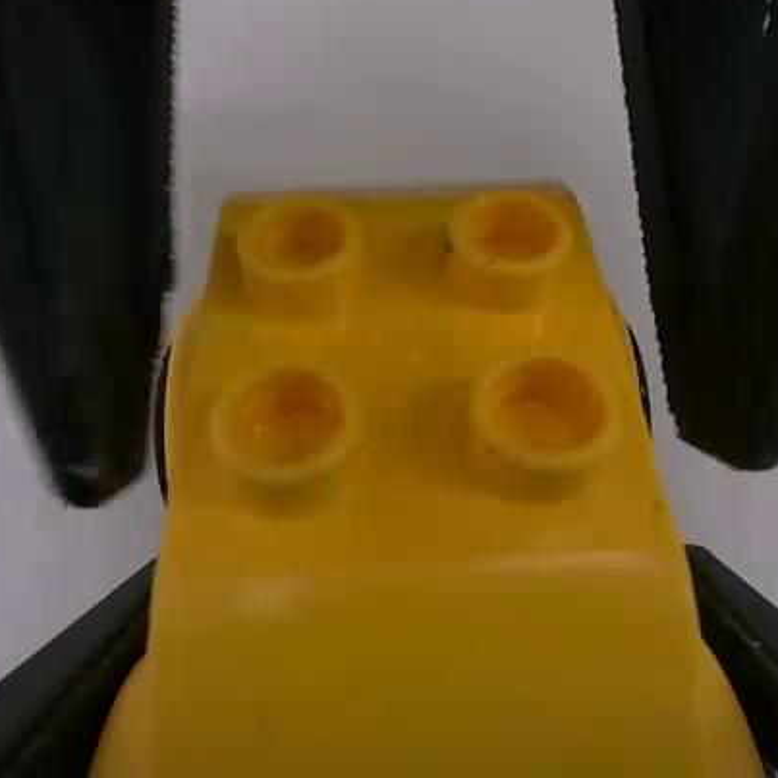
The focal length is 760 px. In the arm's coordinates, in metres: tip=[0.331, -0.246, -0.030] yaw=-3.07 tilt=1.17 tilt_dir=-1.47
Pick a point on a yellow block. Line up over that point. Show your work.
Yellow block: at (421, 574)
Spot straight below the gripper: (427, 595)
Error right in the picture: about 0.003 m
Error up in the picture: about -0.017 m (as if seen from straight overhead; perspective puts the point's pixel above the landing spot)
Picture right, in the arm's axes = (cos(yaw), sin(yaw)) = (cos(-3.07), sin(-3.07)) = (-0.997, -0.072)
Picture up, in the arm's axes = (-sin(yaw), cos(yaw)) = (0.072, -0.997)
Move = error right * picture right + error up * picture up = 0.003 * (-0.997, -0.072) + (-0.017) * (0.072, -0.997) = (-0.004, 0.017) m
Target = tip + move = (0.331, -0.246) + (-0.004, 0.017) = (0.327, -0.229) m
Distance to move = sqrt((-0.004)^2 + 0.017^2) = 0.017 m
Already lined up (within 0.02 m)? 0.017 < 0.02, so yes
